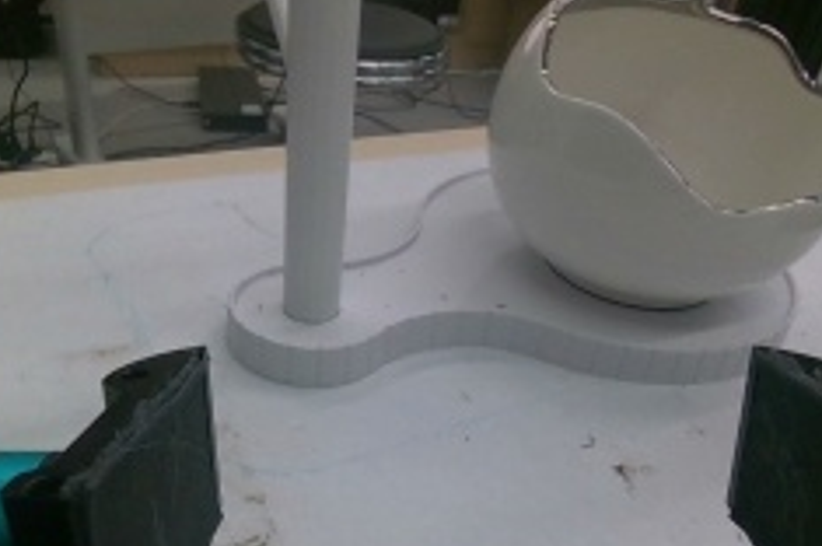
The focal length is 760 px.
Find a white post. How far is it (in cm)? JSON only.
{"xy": [320, 239], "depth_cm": 25.1}
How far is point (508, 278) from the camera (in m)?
0.31
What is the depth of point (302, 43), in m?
0.21
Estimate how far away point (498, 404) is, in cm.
26.6
